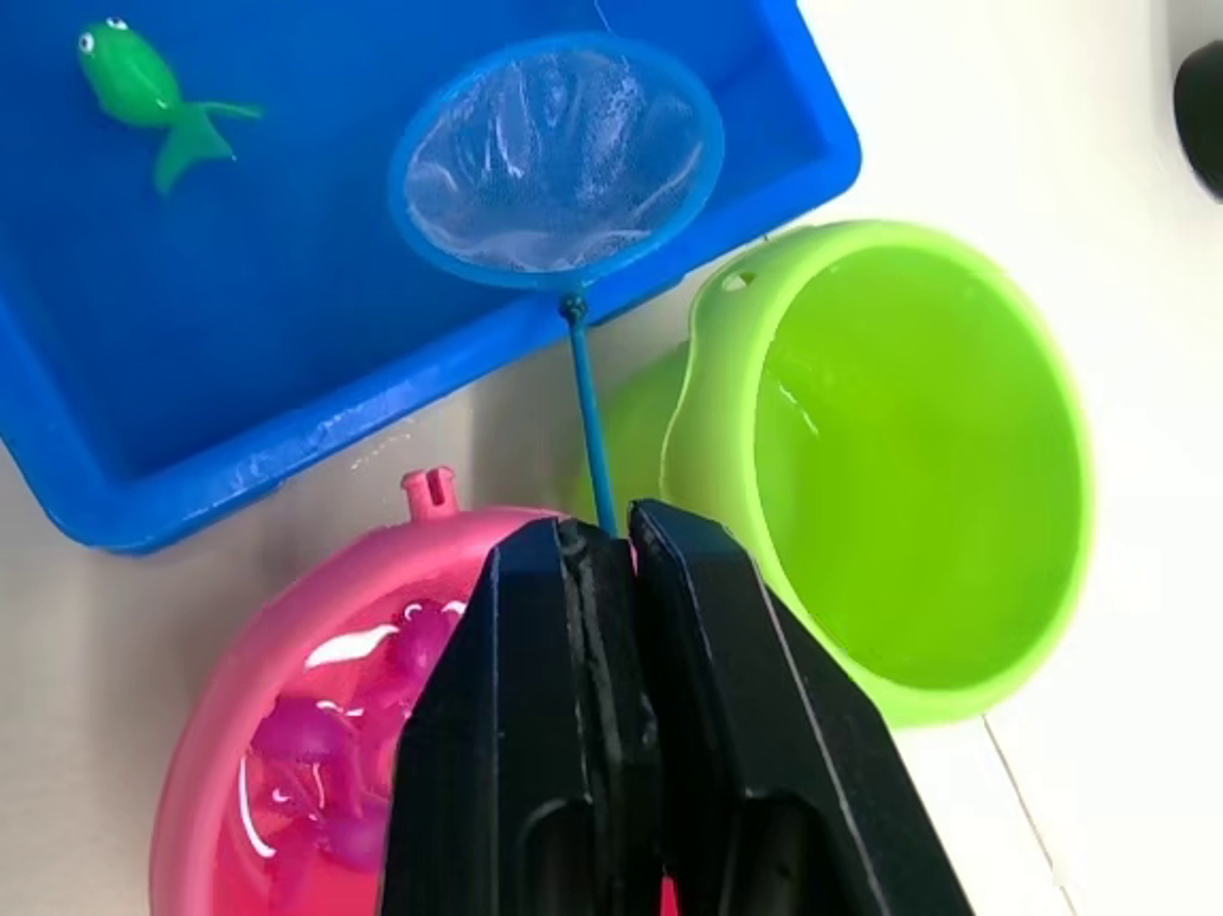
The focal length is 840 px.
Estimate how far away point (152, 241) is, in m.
0.202
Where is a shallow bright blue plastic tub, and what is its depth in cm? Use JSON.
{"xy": [173, 352], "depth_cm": 20.3}
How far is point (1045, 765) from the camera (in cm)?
31.8
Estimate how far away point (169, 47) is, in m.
0.206
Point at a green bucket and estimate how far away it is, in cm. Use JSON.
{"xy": [874, 420], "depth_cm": 25.2}
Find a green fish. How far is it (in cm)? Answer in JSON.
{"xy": [131, 79], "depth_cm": 19.2}
